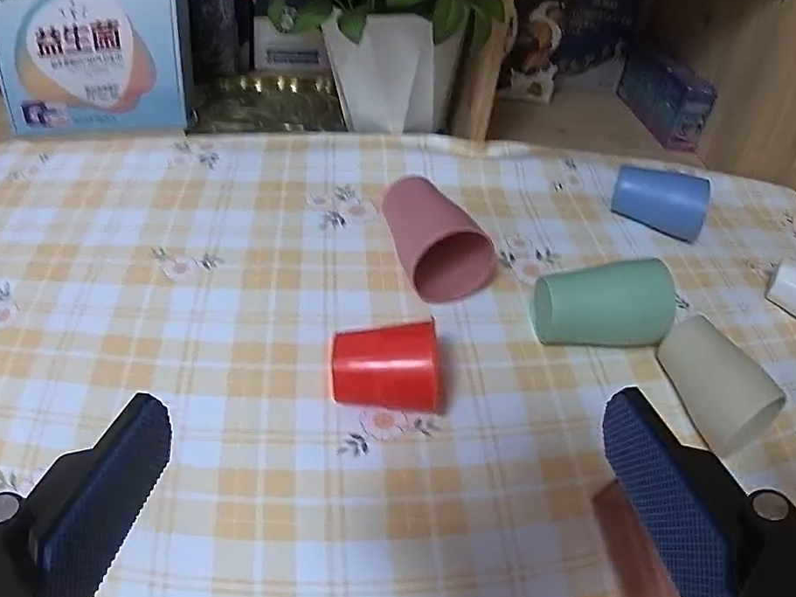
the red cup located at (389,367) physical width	6.9 cm
